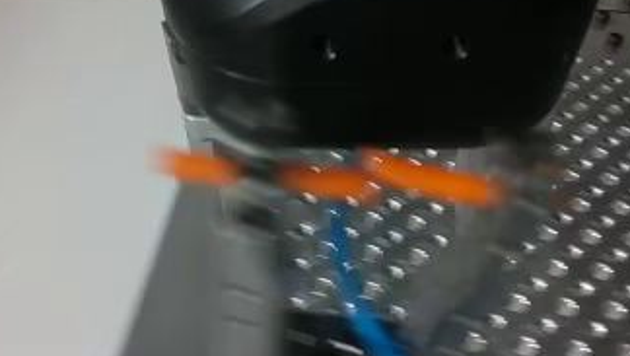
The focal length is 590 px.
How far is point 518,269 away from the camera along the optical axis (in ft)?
0.837

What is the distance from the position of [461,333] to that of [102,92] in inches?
9.81

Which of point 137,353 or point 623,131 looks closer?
point 137,353

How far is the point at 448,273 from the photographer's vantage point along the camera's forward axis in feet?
0.827

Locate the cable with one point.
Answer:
(352, 281)

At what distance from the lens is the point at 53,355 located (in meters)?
0.223

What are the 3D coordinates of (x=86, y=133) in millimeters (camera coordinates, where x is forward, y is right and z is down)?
(324, -125, -24)

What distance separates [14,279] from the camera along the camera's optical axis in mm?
249

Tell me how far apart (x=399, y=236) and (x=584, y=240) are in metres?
0.085

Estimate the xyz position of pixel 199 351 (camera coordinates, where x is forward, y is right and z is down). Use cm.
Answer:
(22.0, -4.3, 6.5)

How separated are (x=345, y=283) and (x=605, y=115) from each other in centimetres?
19.6

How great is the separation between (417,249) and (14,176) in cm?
20.1

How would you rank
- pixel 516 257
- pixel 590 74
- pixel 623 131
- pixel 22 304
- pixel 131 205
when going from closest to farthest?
pixel 22 304 < pixel 516 257 < pixel 131 205 < pixel 623 131 < pixel 590 74

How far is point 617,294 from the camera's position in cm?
24.9

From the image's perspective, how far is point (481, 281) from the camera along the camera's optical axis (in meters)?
0.250

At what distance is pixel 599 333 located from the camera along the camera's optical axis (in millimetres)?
236

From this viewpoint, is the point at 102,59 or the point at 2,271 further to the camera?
the point at 102,59

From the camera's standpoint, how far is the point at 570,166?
30.6 centimetres
